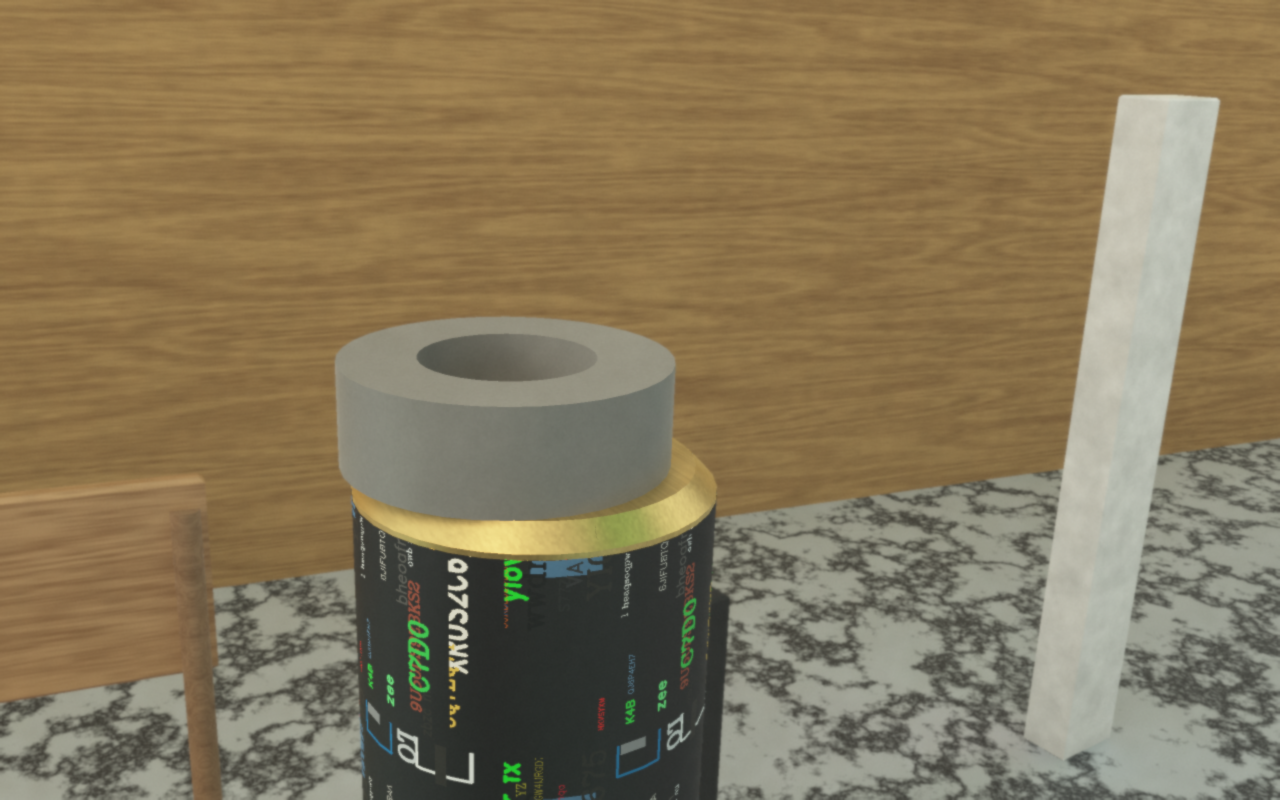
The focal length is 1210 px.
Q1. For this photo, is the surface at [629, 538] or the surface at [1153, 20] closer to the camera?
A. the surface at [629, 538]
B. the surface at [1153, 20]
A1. A.

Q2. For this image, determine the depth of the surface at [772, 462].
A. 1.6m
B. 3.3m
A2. B.

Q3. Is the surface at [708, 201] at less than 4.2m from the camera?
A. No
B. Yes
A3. B.

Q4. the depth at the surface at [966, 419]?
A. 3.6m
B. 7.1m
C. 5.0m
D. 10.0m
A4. A.

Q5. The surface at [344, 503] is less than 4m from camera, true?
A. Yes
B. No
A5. A.

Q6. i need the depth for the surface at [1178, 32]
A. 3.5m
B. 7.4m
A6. A.

